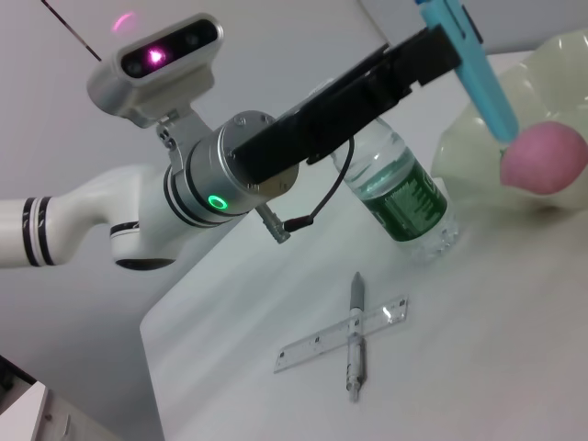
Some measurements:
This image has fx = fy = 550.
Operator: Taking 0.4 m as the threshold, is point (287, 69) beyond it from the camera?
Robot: yes
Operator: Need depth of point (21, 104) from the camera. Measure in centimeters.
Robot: 77.2 cm
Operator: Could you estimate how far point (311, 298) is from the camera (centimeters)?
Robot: 57.8 cm
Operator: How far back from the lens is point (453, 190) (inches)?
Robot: 18.1 in
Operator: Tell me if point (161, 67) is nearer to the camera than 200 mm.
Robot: no
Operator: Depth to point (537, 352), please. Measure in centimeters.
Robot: 35.5 cm
